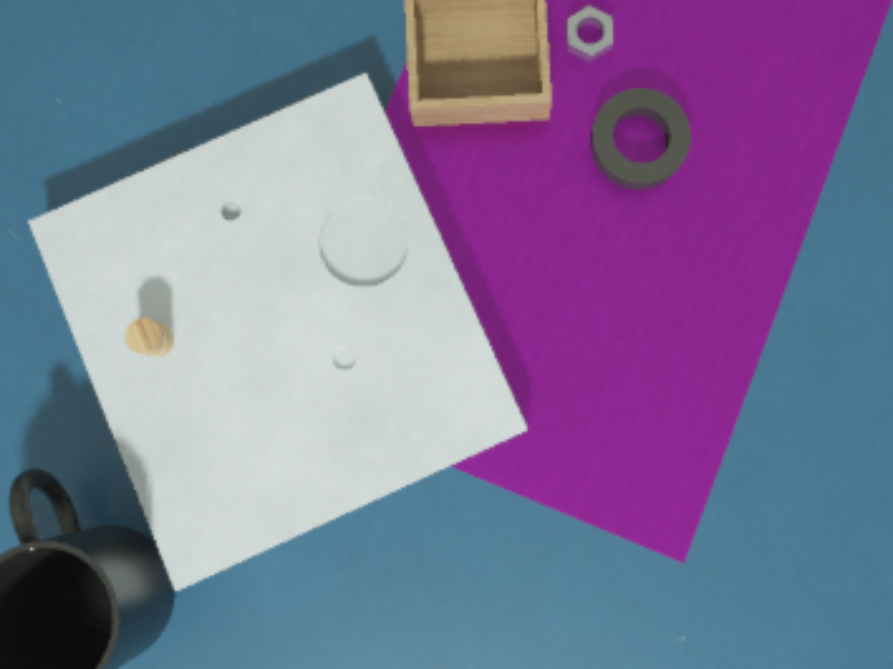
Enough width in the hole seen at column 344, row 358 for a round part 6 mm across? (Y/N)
Y
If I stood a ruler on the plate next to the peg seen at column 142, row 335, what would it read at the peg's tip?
31 mm
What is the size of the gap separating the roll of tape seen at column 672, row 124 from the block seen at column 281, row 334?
99 mm
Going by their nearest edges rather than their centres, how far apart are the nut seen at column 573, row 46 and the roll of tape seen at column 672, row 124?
27 mm
